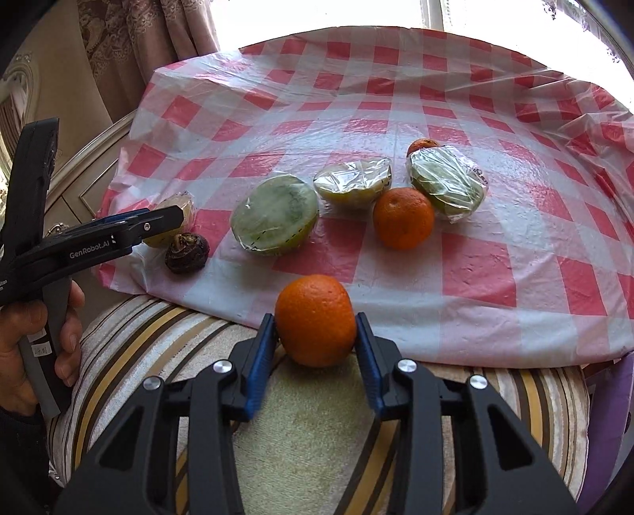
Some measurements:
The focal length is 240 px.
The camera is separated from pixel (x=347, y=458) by 3 in.
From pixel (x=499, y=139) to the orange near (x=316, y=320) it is 15 in.
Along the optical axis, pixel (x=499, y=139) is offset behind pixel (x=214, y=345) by 5 in.
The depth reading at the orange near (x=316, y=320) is 4 in.
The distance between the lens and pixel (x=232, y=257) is 7 in.
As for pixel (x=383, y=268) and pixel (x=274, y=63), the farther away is pixel (x=274, y=63).
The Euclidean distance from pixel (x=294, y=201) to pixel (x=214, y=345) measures 4 in.
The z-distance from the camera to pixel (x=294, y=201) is 6 in.
